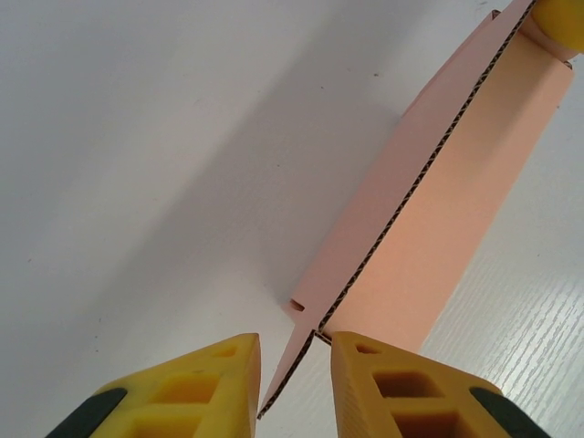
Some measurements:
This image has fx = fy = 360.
(1) Please report the distance between the fingertips and the box seen at (456, 192). No need to be exact.
Solution: 9 cm
